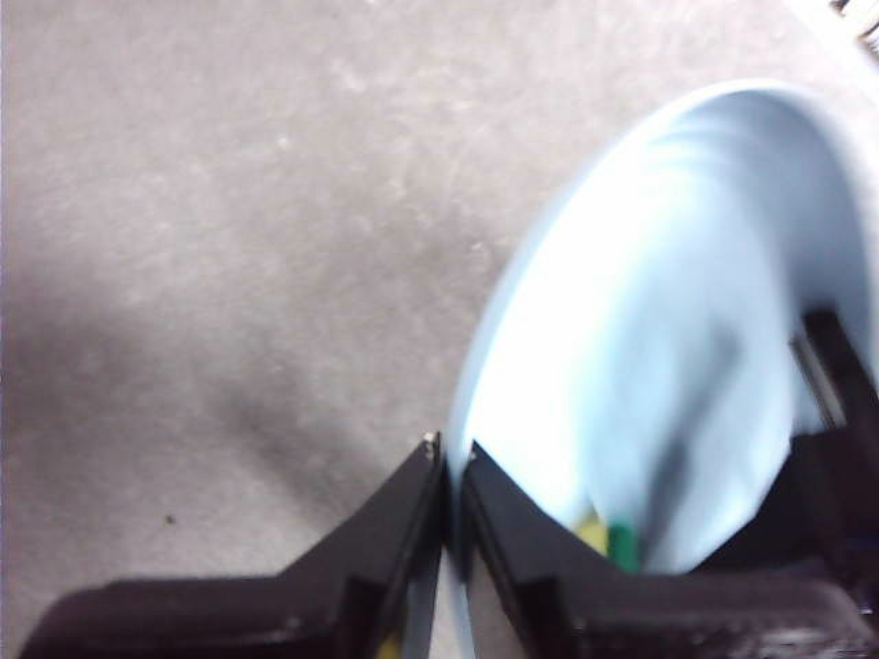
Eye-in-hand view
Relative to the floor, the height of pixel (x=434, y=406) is 0 millimetres.
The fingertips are 175 millimetres off the floor.
